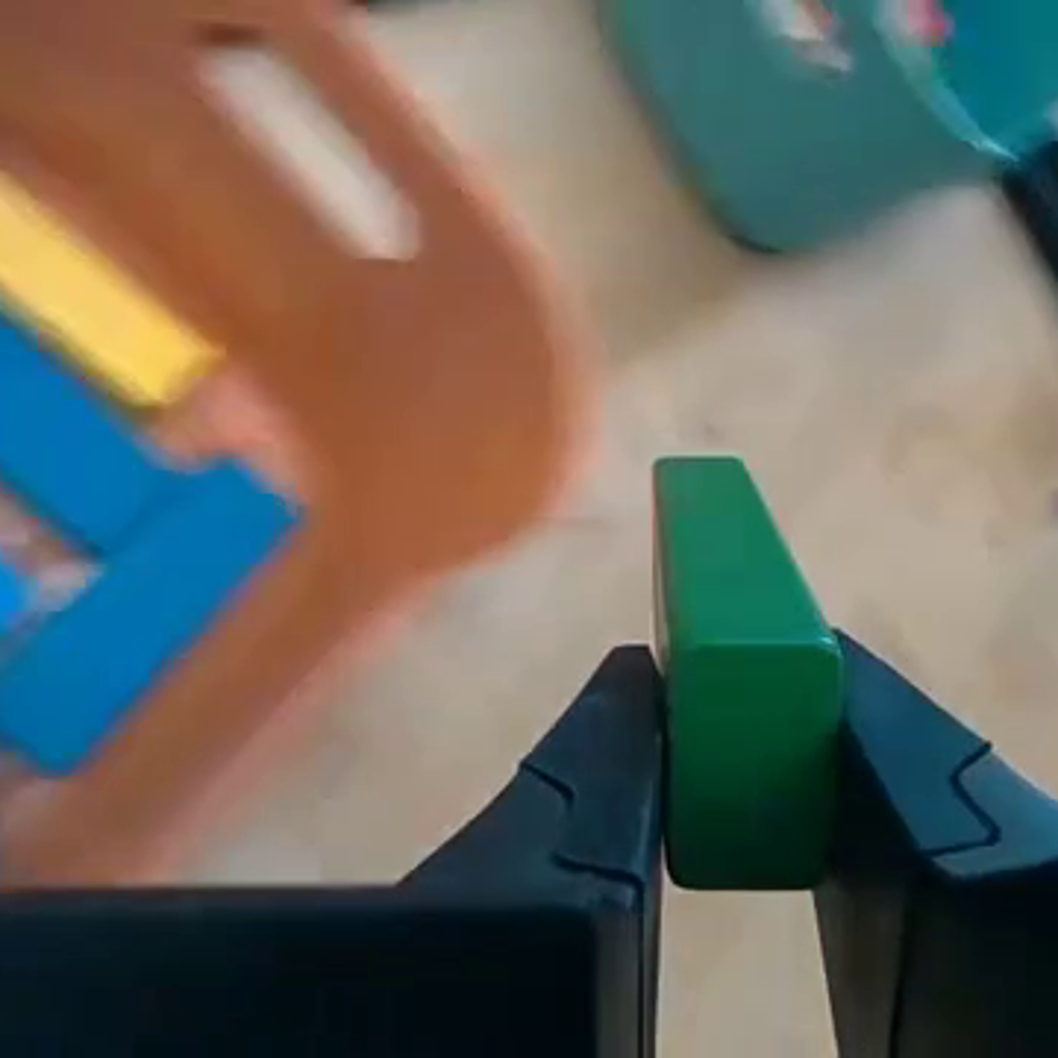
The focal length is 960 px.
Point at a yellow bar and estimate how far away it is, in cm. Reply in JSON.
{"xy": [24, 260], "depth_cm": 24.1}
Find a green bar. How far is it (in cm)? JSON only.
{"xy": [750, 645], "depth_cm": 8.0}
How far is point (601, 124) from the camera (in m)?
0.392
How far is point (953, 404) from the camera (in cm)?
49.5
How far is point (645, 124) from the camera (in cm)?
40.7
